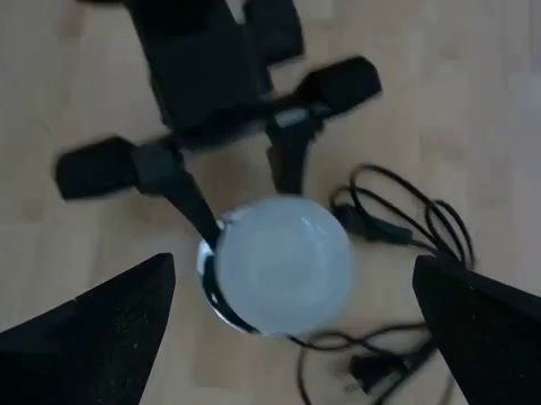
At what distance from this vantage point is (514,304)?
0.243ft

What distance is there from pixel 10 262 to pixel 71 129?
0.112m

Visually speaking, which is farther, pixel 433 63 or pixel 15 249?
pixel 433 63

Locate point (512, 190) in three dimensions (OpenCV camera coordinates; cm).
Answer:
(21.4, -1.1, 33.1)

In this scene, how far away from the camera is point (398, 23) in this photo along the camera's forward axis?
35.7cm

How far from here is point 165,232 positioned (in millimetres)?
283

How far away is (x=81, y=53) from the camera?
30.9 cm

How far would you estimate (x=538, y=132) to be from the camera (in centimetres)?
34.8

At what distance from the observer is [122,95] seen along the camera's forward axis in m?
0.305

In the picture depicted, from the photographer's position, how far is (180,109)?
17.4 centimetres

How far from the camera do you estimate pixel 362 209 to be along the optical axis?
302 mm

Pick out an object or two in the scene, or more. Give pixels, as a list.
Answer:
- bulb (283,264)
- black cord (402,242)

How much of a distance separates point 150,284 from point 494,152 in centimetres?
34.7

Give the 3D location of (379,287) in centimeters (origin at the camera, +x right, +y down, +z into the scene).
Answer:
(8.6, 6.8, 29.5)

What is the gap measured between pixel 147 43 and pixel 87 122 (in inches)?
6.29

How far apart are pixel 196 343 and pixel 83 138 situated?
0.605ft

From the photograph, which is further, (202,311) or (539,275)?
(539,275)
